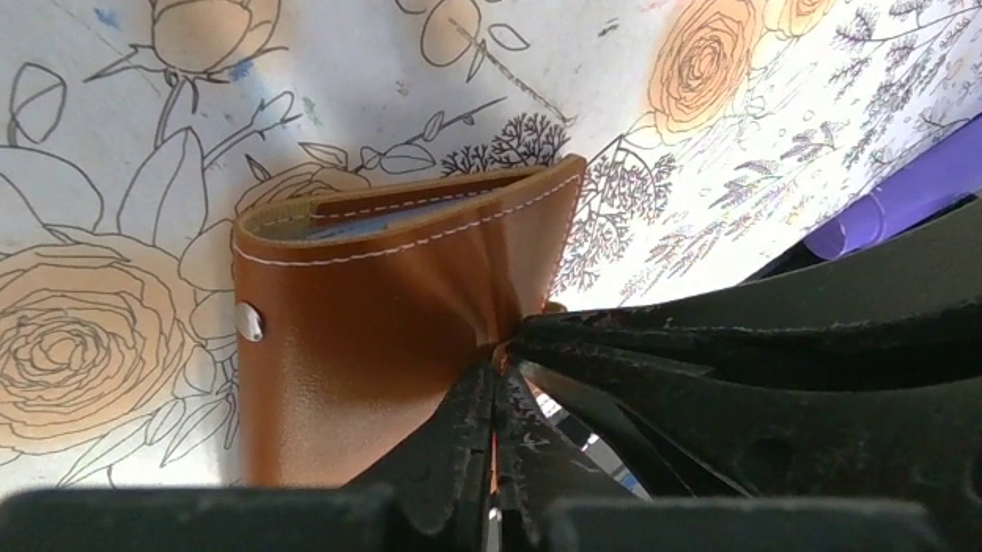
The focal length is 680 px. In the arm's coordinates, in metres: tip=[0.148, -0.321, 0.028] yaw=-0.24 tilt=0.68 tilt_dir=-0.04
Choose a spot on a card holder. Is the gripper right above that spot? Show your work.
Card holder: pixel (392, 277)
Going straight down, the gripper lands at: (441, 327)
Gap right in the picture ≈ -0.019 m
Gap up in the picture ≈ 0.037 m
Picture right, in the arm's axes = (cos(yaw), sin(yaw)) = (cos(-0.24), sin(-0.24)) = (0.971, -0.238)
Picture up, in the arm's axes = (-sin(yaw), cos(yaw)) = (0.238, 0.971)
Move = gap right × picture right + gap up × picture up = -0.019 × (0.971, -0.238) + 0.037 × (0.238, 0.971) = (-0.010, 0.040) m
Target = tip + move = (0.148, -0.321) + (-0.010, 0.040) = (0.138, -0.281) m
Length of the move = √((-0.010)² + 0.040²) = 0.041 m
Lined up (within 0.02 m)? 0.041 ≥ 0.02, so no
